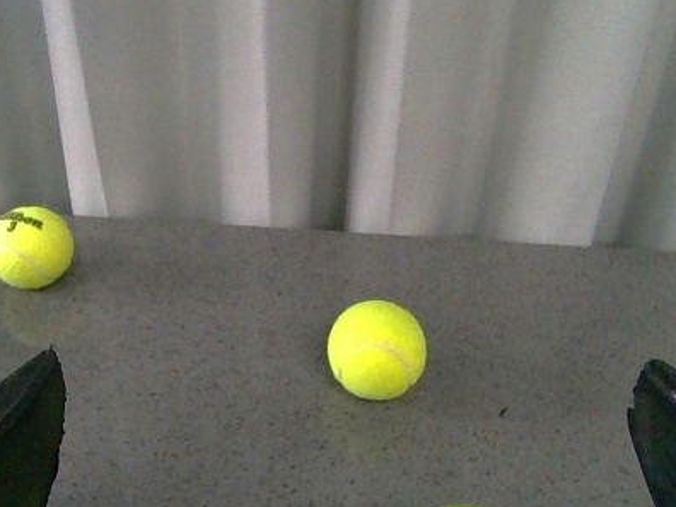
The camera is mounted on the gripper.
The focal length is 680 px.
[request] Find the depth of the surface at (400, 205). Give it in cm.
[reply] Its depth is about 66.2 cm.
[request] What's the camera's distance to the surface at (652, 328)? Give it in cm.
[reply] The depth is 58.2 cm.
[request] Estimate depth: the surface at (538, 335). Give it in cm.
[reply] About 56.3 cm from the camera.
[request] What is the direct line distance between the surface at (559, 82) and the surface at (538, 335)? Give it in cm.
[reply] Approximately 22.1 cm.
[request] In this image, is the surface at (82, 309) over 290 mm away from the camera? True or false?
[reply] True
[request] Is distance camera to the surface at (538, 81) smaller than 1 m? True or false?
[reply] True
